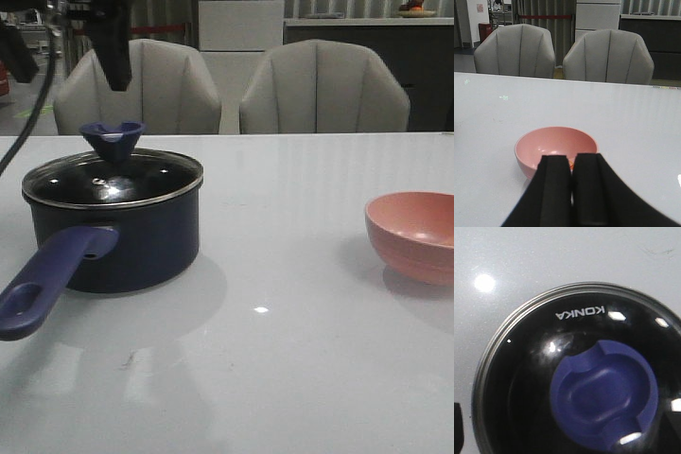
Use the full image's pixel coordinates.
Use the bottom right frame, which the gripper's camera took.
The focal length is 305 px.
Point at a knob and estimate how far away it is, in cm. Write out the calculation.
Location: (605, 397)
Edges: (555, 420), (653, 373)
Size in the image = √((653 − 555)² + (420 − 373)²) = 109 px
True size ≈ 6.1 cm
Distance from the camera = focal length × true size / size in the image = 305 × 6.1 / 109 = 17.1 cm
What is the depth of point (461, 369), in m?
0.313
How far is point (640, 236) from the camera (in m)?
0.340
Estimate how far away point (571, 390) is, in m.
0.173
